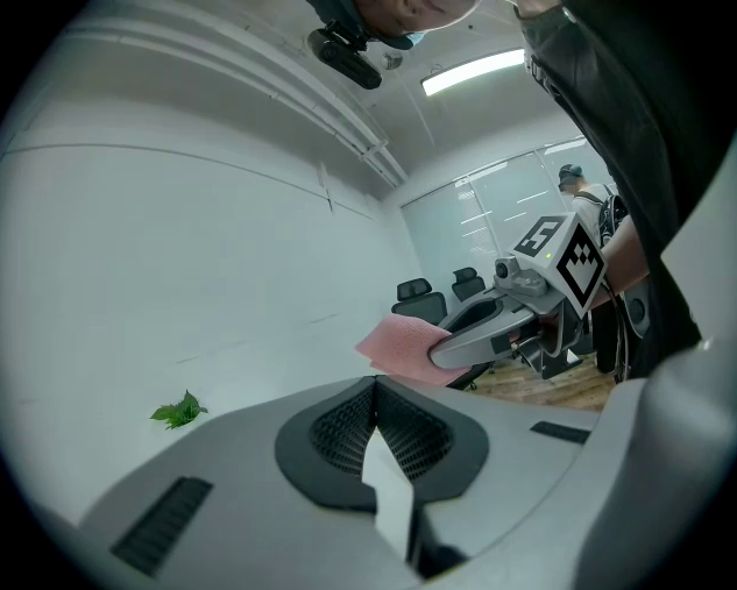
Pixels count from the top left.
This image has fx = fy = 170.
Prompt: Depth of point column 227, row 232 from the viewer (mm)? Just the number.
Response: 749

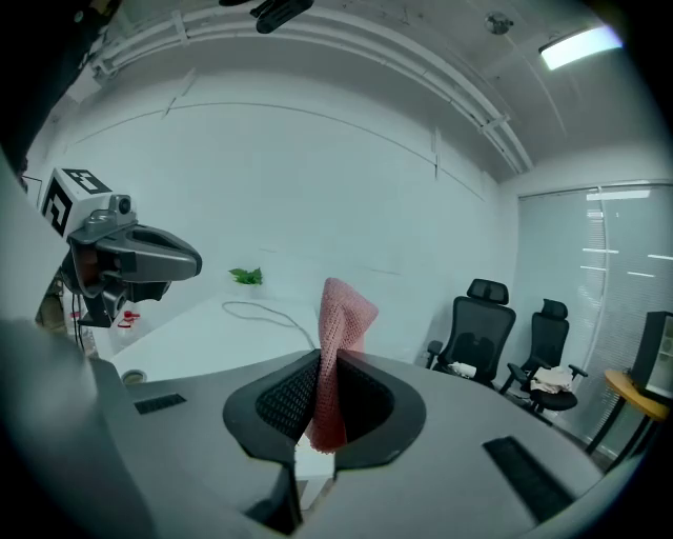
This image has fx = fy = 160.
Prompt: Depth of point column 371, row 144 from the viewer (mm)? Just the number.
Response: 1034

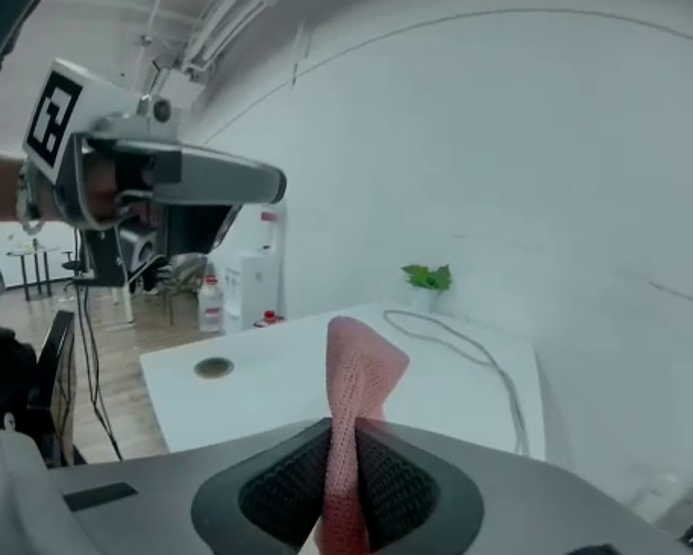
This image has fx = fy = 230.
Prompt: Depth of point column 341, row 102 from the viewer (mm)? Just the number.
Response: 1128

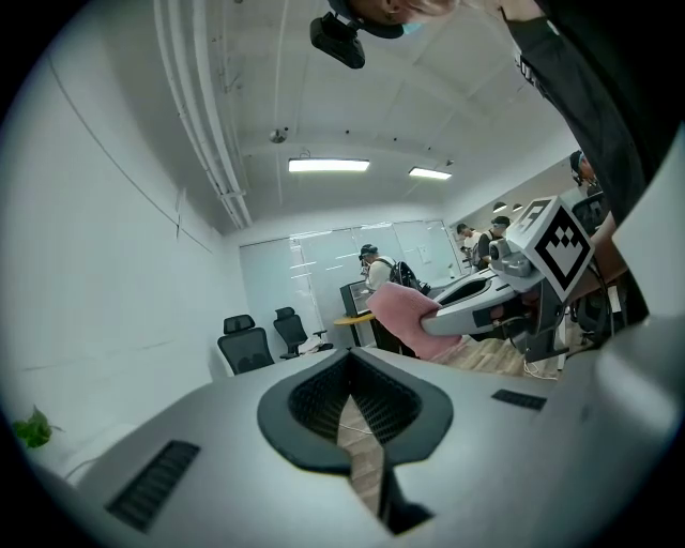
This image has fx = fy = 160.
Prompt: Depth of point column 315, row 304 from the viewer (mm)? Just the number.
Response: 2838

